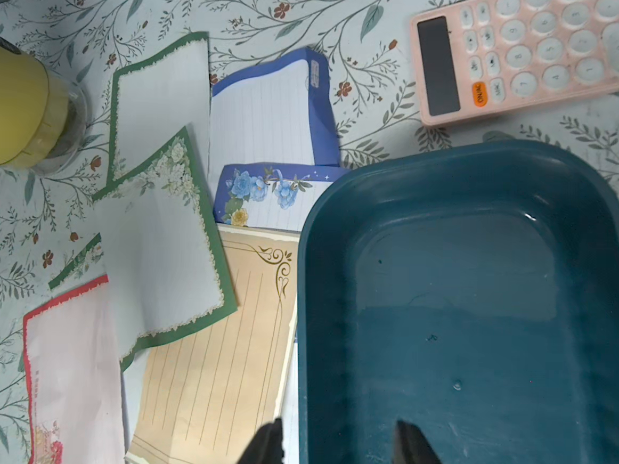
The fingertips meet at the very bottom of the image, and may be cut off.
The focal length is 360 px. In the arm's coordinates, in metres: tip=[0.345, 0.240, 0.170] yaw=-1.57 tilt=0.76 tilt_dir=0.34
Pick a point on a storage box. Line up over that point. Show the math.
Storage box: pixel (483, 314)
Where the gripper would land: (415, 381)
Gap right in the picture ~ 0.045 m
Gap up in the picture ~ 0.040 m
Picture right, in the arm's axes = (cos(yaw), sin(yaw)) = (cos(-1.57), sin(-1.57)) = (0.001, -1.000)
Picture up, in the arm's axes = (-sin(yaw), cos(yaw)) = (1.000, 0.001)
Move = gap right * picture right + gap up * picture up = 0.045 * (0.001, -1.000) + 0.040 * (1.000, 0.001) = (0.040, -0.045) m
Target = tip + move = (0.345, 0.240) + (0.040, -0.045) = (0.385, 0.195) m
Length of the move = sqrt(0.040**2 + (-0.045)**2) = 0.060 m
Lined up already (within 0.02 m)? 0.060 >= 0.02, so no
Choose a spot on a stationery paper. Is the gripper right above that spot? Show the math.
Stationery paper: pixel (212, 369)
Where the gripper would land: (415, 381)
Gap right in the picture ~ -0.158 m
Gap up in the picture ~ 0.003 m
Picture right, in the arm's axes = (cos(yaw), sin(yaw)) = (cos(-1.57), sin(-1.57)) = (0.001, -1.000)
Picture up, in the arm's axes = (-sin(yaw), cos(yaw)) = (1.000, 0.001)
Move = gap right * picture right + gap up * picture up = -0.158 * (0.001, -1.000) + 0.003 * (1.000, 0.001) = (0.003, 0.158) m
Target = tip + move = (0.345, 0.240) + (0.003, 0.158) = (0.348, 0.398) m
Length of the move = sqrt(0.003**2 + 0.158**2) = 0.158 m
Lined up (within 0.02 m)? 0.158 >= 0.02, so no
